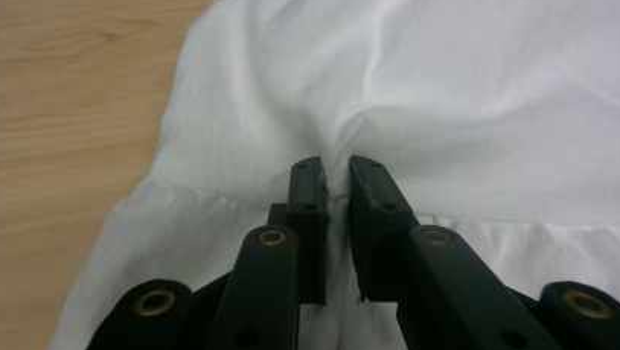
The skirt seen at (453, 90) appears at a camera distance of 139 mm.
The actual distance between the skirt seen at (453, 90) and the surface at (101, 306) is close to 145 mm.
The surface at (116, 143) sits 128 mm from the camera.
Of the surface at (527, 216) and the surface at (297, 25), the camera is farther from the surface at (297, 25).
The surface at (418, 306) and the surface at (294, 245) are 28 mm apart.
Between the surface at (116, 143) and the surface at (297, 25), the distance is 96 mm.
